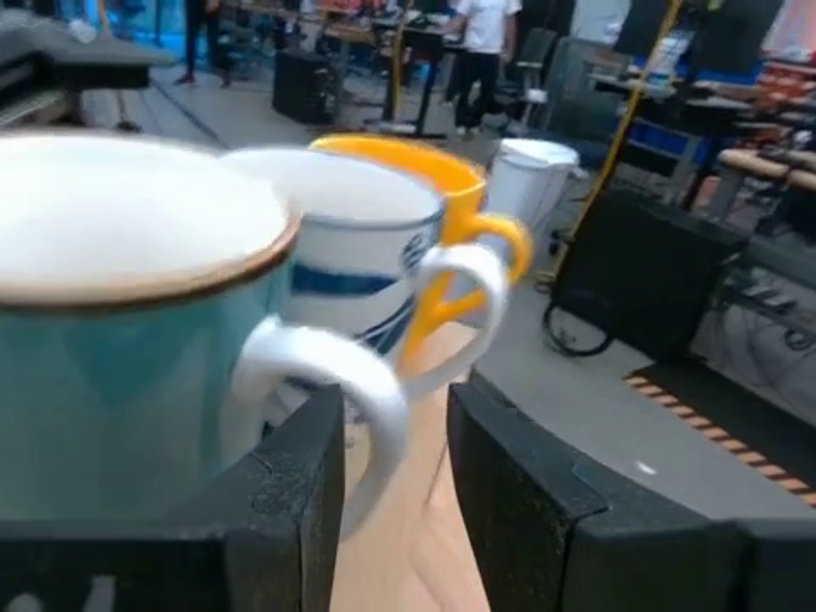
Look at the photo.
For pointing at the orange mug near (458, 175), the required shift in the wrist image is up.
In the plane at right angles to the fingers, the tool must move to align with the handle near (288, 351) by 0.023m left and 0.008m up.
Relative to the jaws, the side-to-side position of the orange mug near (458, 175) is 0.045m right.
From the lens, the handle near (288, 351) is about 0.114m away.
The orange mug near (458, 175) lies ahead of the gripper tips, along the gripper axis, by 0.192m.
